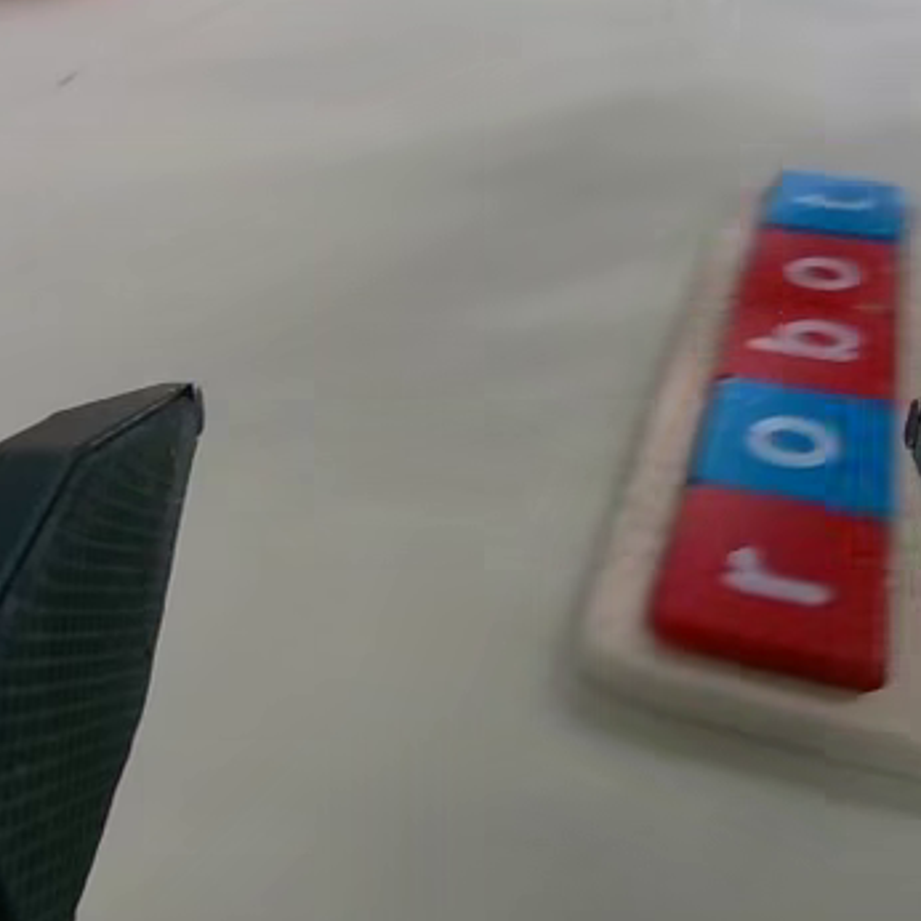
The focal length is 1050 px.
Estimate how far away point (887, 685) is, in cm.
13.8
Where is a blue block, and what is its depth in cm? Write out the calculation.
Pixel: (789, 443)
Edges: (702, 433), (889, 460)
Apparent span = √((889 − 702)² + (460 − 433)²) = 189 px
Real span ≈ 3.0 cm
Distance = focal length × real span ÷ apparent span = 1050 × 3.0 ÷ 189 = 16.7 cm
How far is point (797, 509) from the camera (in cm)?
15.8
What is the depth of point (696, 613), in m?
0.143
